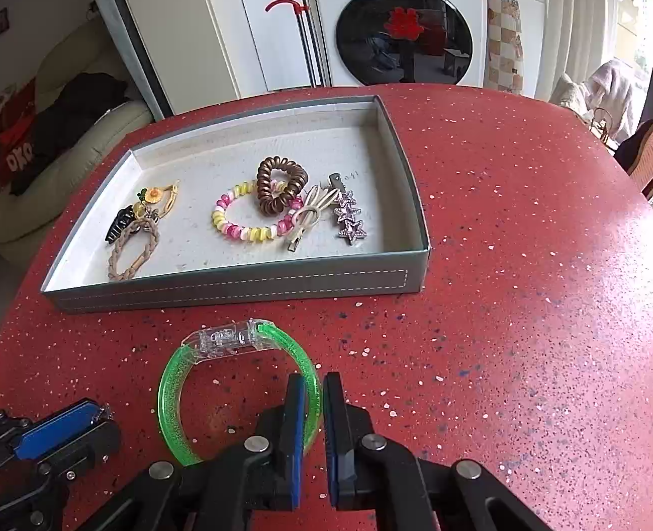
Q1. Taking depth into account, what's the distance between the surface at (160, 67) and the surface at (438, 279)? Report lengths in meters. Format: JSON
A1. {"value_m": 1.078}

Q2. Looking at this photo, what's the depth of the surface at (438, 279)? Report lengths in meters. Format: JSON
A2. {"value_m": 0.177}

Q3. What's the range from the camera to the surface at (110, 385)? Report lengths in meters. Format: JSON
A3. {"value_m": 0.157}

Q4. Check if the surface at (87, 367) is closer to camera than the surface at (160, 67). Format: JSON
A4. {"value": true}

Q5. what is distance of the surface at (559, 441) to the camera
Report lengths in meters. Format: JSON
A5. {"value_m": 0.107}

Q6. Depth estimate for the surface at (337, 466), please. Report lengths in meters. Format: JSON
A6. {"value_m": 0.067}

